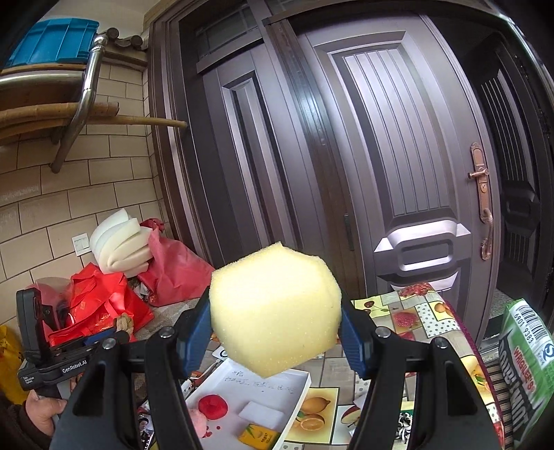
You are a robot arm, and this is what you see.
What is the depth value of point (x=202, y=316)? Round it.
8 cm
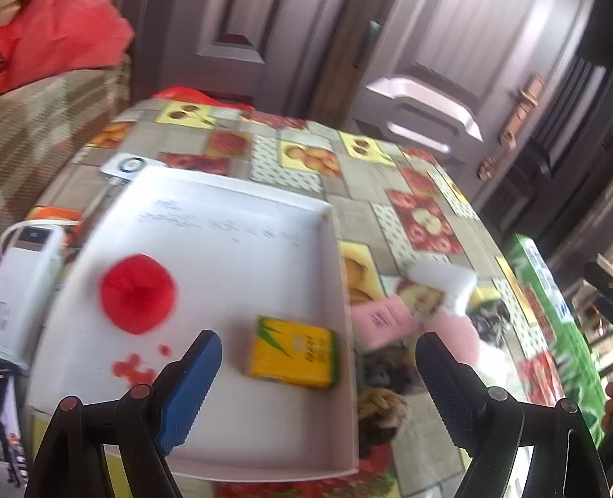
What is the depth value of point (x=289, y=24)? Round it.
62 cm
